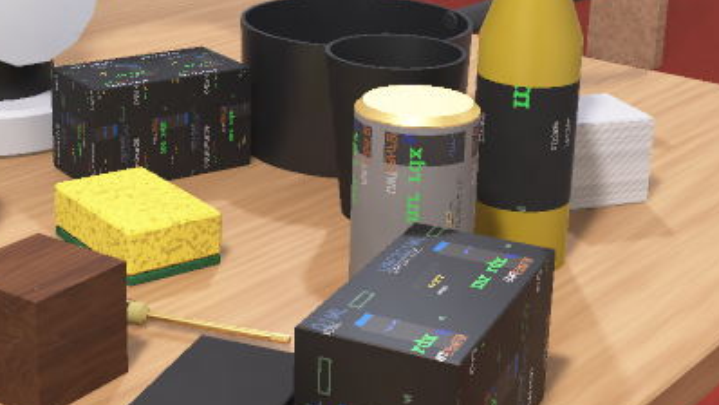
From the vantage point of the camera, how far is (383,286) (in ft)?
1.98

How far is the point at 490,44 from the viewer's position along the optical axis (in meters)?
0.78

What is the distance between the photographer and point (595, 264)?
0.84m

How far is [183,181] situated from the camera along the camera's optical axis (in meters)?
0.95

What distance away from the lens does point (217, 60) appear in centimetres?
97.2

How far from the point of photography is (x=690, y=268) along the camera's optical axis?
0.84 m

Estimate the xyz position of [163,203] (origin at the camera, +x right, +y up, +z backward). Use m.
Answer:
(-0.115, -0.001, -0.815)

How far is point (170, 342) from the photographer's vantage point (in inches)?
28.41

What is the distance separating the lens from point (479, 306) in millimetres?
588

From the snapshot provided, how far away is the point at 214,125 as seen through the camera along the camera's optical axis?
95.6cm
